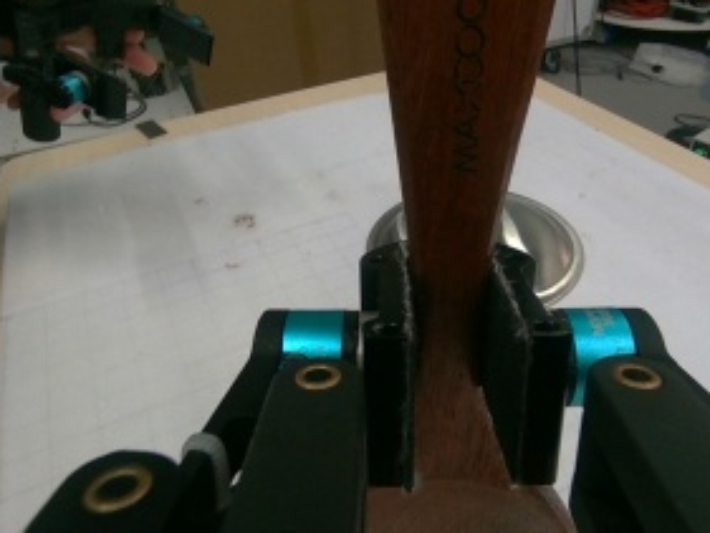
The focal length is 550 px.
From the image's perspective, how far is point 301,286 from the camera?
363 mm

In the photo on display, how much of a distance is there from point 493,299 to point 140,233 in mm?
387

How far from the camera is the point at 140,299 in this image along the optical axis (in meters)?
0.366

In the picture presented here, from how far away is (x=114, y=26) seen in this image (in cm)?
36.9

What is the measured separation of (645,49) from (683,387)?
9.259ft

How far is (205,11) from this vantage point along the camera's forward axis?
1.716 meters

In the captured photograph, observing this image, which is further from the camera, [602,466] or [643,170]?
[643,170]

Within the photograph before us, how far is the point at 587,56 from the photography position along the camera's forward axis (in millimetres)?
2466

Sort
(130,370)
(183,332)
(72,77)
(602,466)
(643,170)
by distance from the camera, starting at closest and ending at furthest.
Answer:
1. (602,466)
2. (72,77)
3. (130,370)
4. (183,332)
5. (643,170)

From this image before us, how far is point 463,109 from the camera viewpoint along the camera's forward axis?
0.226ft

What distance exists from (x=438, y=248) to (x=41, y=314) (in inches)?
13.88

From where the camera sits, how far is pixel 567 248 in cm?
36.2

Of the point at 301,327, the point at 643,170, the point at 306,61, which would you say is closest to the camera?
the point at 301,327

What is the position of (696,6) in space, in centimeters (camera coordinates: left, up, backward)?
(-151.0, 115.3, -233.5)

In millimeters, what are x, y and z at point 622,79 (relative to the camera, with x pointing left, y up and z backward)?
(-1123, 784, -2235)

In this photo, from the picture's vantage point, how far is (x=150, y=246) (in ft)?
1.355

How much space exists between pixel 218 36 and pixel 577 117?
59.76 inches

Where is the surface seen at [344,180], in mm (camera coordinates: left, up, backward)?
(8, 72, -466)

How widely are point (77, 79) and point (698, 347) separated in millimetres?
364

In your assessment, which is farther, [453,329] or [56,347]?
[56,347]

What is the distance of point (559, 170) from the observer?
17.84 inches

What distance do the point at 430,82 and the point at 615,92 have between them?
241.1 cm

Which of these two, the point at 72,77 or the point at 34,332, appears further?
the point at 34,332
